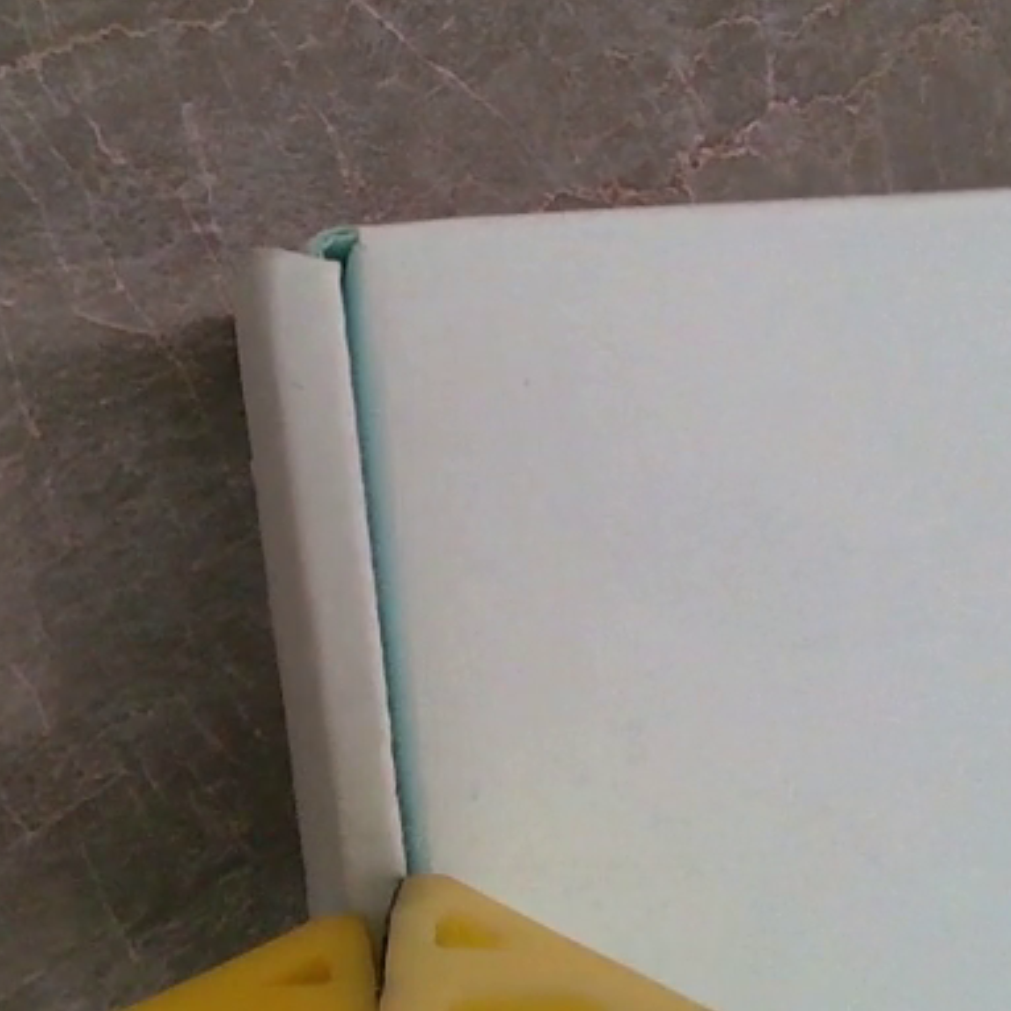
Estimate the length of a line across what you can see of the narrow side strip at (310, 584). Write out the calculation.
Real size ~ 1.2 cm
Edges: (270, 589), (372, 577)
Size in pixels = sqrt((372 - 270)**2 + (589 - 577)**2) = 103 px
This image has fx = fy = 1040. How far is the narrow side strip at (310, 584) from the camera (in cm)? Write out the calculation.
Distance from the camera = focal length * real size / size in pixels = 1040 * 1.2 / 103 = 12.1 cm
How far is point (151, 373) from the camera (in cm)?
11.9
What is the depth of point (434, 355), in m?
0.12
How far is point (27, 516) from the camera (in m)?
0.11
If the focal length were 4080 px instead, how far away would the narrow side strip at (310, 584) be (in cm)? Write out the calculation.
Distance from the camera = focal length * real size / size in pixels = 4080 * 1.2 / 103 = 47.5 cm
